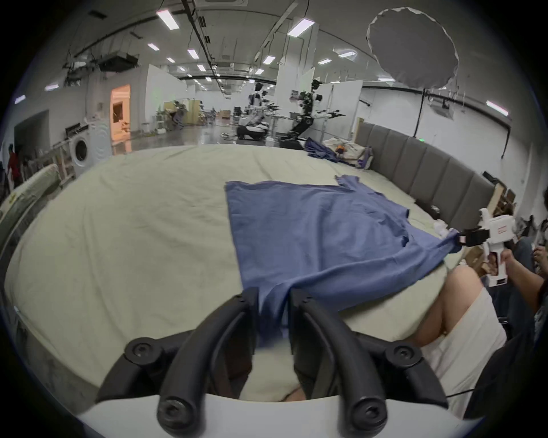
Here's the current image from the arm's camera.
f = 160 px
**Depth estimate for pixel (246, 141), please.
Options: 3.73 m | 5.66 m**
3.73 m

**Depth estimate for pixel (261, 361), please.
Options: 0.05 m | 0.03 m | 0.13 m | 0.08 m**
0.13 m

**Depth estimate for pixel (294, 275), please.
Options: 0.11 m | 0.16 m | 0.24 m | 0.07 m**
0.24 m

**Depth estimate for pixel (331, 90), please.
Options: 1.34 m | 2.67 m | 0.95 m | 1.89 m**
2.67 m

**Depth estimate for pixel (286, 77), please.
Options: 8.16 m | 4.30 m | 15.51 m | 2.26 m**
4.30 m

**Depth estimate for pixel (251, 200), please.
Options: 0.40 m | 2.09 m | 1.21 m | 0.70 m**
0.40 m

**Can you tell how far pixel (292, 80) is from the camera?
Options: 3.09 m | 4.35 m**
4.35 m

